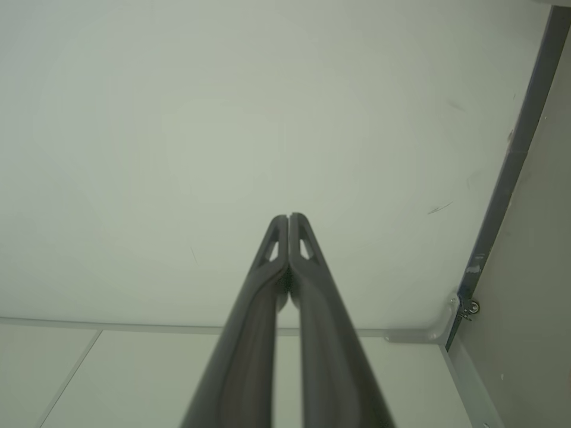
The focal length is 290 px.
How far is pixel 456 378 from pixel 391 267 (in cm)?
42.4

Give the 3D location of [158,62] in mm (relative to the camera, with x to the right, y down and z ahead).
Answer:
(-271, -322, 639)

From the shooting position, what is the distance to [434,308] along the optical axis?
1028 millimetres

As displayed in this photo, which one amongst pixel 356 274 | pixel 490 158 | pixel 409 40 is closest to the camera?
pixel 409 40

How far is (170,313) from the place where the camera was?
1.028 metres

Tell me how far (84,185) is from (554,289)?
1176mm

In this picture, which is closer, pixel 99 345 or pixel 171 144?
pixel 171 144

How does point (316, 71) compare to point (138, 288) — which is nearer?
point (316, 71)

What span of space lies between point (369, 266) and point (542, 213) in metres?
0.442

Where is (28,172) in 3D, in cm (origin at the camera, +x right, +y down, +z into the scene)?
(-68.5, -11.1, 75.8)

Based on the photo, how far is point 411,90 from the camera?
0.680 metres

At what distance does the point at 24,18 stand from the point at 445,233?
1128 millimetres

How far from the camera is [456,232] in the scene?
868mm

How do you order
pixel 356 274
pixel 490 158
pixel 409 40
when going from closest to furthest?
pixel 409 40
pixel 490 158
pixel 356 274

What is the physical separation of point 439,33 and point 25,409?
140.3 cm

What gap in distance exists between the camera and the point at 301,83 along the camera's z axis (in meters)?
0.673

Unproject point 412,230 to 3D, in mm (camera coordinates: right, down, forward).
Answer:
(365, 49, 868)

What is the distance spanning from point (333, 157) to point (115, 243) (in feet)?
2.271

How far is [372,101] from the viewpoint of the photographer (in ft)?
2.274

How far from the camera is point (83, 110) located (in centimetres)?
68.3

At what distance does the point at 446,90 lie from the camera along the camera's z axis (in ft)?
2.233

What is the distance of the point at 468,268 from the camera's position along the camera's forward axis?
934mm

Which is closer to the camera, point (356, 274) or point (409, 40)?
point (409, 40)
